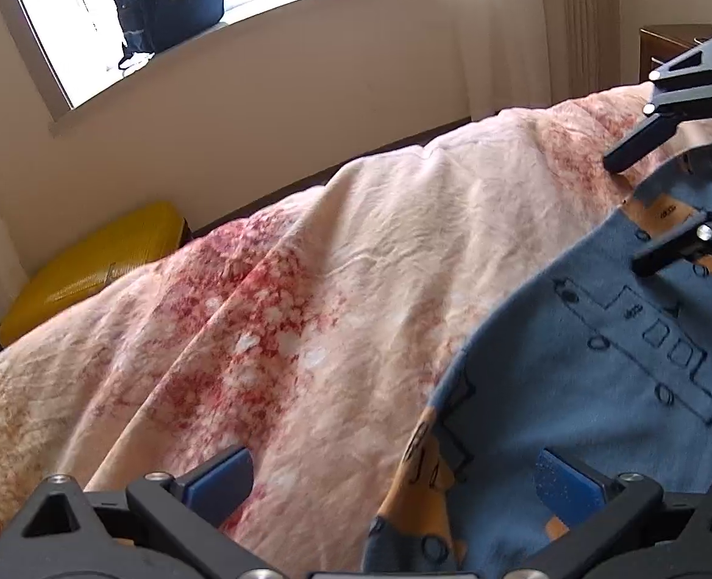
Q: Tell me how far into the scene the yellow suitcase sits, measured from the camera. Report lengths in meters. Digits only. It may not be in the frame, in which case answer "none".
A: 1.123
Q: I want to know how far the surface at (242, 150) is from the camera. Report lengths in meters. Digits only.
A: 1.377
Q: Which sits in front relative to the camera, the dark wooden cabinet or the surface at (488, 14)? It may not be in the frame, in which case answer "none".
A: dark wooden cabinet
